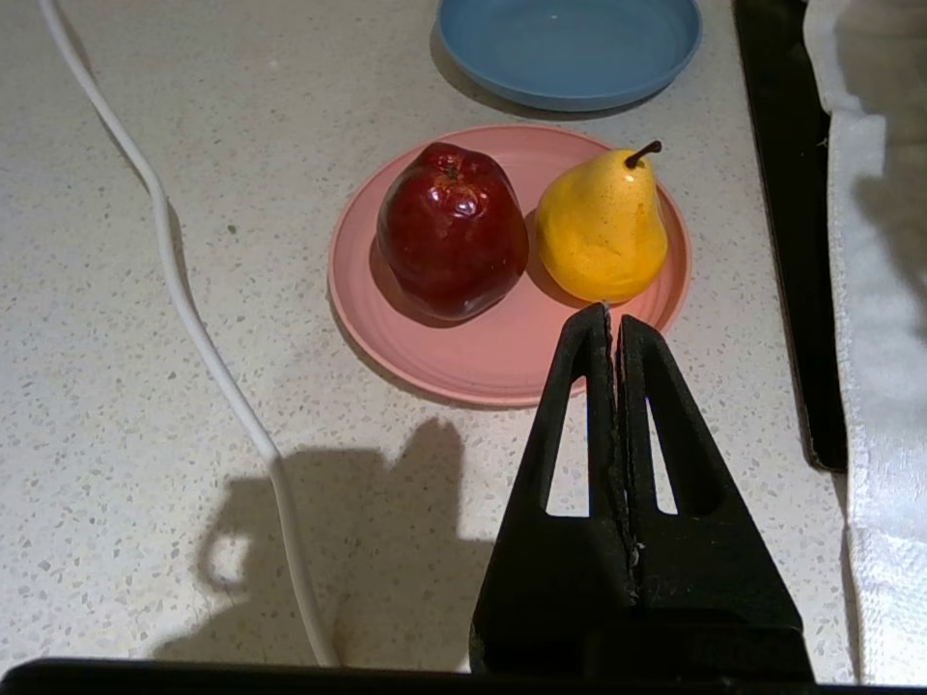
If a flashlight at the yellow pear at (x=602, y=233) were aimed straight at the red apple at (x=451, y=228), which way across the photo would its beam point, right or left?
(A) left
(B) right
A
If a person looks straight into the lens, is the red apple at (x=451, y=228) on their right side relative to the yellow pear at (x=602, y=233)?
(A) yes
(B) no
A
